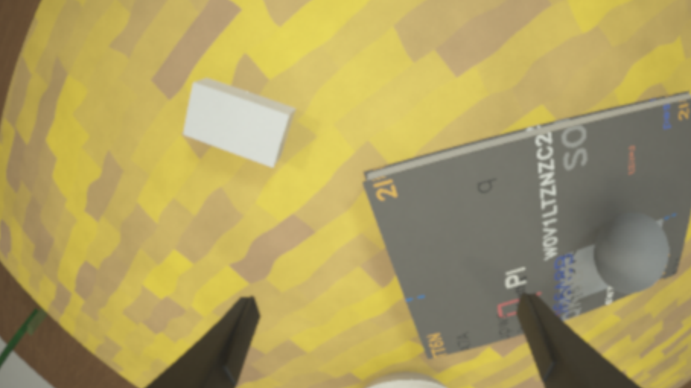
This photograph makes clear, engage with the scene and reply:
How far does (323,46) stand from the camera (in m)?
0.158

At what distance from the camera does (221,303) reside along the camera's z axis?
0.242m

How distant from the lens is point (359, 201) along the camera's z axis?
194 mm

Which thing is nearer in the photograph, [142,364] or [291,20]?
[291,20]

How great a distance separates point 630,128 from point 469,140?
0.097 metres

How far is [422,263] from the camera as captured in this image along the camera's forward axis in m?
0.192

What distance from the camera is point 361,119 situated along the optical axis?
173 millimetres

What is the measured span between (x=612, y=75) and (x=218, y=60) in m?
0.216

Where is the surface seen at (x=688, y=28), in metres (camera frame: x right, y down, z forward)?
(0.208, -0.108, 0.119)

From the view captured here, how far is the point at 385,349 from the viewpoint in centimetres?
25.1

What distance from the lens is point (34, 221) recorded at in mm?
232

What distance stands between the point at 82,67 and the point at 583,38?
296mm

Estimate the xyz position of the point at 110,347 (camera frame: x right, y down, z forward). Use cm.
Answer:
(-27.1, 16.7, 30.2)

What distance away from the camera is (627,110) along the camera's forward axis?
5.72 inches

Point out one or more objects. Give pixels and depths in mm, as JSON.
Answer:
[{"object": "block", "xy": [238, 120], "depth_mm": 163}, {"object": "ball", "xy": [630, 253], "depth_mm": 134}, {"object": "book", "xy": [531, 215], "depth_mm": 172}]
